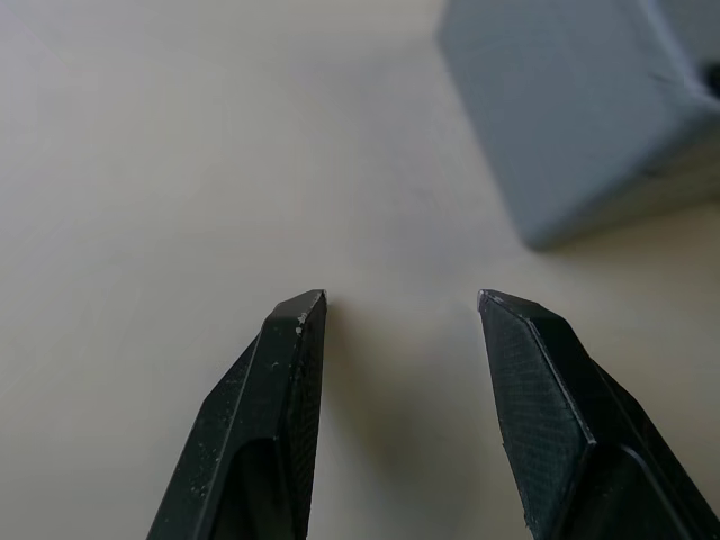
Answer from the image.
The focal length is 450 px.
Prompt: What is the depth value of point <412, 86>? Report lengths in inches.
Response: about 4.9 in

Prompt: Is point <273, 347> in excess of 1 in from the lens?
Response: yep

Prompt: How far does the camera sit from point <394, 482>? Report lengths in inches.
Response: about 3.5 in

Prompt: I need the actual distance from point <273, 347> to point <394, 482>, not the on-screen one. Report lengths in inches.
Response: about 1.6 in

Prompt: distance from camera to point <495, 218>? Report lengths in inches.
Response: about 4.6 in

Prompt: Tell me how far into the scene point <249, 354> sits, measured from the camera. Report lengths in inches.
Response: about 2.8 in

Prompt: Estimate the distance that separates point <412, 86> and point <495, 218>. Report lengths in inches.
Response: about 1.8 in

